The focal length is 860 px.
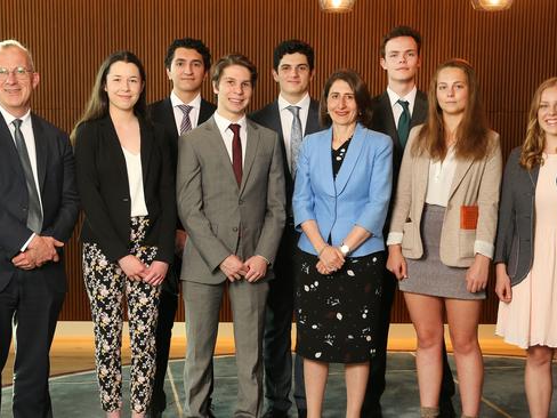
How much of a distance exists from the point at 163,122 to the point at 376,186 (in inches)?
43.6

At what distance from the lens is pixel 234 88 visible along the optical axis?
147 inches

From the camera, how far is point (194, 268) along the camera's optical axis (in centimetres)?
372

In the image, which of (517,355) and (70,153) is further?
(517,355)

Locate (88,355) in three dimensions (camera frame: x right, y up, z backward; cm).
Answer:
(-125, -96, -567)

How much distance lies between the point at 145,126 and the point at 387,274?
4.20 feet

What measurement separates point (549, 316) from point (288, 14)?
3318mm

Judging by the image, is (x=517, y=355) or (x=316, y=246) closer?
(x=316, y=246)

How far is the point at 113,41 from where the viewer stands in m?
6.06

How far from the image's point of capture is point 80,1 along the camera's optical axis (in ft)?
19.8

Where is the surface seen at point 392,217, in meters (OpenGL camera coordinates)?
(0.49, -0.04, -3.71)

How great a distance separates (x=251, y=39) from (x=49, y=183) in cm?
291

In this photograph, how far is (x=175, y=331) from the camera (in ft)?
20.5

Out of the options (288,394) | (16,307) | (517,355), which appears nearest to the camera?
(16,307)

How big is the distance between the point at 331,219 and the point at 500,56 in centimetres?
299

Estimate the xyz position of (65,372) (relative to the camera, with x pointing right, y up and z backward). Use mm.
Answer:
(-1271, -978, -5150)

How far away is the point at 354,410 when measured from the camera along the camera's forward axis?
3.65 m

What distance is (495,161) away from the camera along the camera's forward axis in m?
3.56

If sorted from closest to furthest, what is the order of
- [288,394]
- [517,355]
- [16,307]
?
[16,307], [288,394], [517,355]

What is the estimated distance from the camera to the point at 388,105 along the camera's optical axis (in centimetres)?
397

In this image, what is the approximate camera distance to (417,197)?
3.60m

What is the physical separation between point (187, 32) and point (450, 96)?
2.95 meters

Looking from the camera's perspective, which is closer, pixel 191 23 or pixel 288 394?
pixel 288 394
